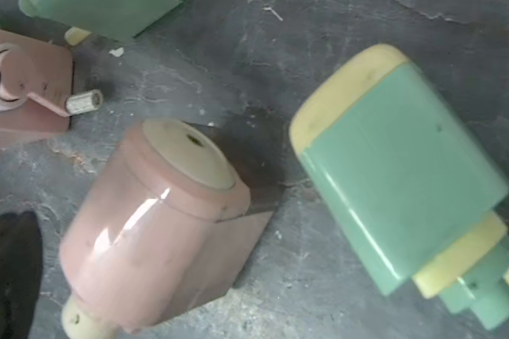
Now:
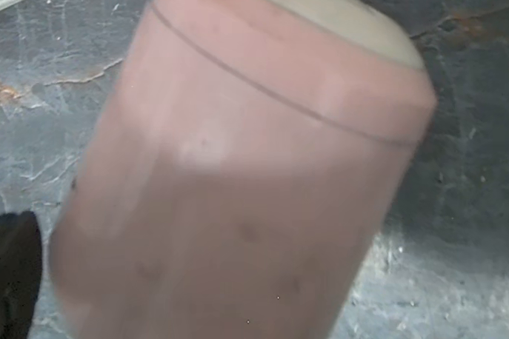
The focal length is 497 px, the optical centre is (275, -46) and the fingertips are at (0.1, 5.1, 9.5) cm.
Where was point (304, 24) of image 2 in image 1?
[176, 172]
